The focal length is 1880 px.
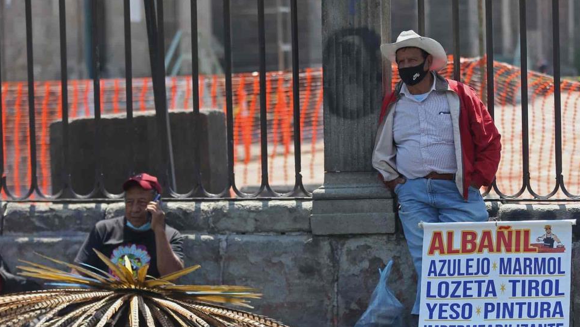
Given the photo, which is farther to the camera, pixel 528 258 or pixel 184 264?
pixel 184 264

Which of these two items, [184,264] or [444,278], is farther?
[184,264]

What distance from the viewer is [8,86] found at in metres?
21.4

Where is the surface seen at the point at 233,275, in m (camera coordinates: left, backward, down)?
(0.35, -11.68, 0.69)

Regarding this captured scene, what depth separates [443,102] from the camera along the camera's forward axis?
10.3m

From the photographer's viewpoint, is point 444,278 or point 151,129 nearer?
point 444,278

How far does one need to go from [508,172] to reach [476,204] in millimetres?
7794

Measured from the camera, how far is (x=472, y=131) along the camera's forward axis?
33.4ft

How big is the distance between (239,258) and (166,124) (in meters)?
1.12

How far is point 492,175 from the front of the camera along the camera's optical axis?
10070 mm

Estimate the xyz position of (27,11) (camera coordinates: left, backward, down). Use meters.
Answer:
(1.72, -12.37, -1.00)

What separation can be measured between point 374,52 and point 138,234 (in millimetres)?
1755

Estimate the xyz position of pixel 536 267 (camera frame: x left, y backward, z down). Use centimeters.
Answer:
(-121, -926, 51)

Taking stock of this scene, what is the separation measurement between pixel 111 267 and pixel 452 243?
1.69 metres

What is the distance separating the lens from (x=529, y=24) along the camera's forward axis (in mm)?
51375

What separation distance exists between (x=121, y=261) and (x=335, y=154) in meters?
1.70

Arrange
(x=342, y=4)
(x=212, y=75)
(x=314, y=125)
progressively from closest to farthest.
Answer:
1. (x=342, y=4)
2. (x=314, y=125)
3. (x=212, y=75)

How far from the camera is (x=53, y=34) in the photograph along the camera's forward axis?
42908 mm

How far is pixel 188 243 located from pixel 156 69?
1151mm

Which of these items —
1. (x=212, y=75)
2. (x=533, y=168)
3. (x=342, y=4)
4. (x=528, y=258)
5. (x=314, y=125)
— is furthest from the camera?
(x=212, y=75)

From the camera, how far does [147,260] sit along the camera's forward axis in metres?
10.8

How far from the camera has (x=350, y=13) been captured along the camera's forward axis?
36.7 ft

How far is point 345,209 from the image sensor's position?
11.2 m
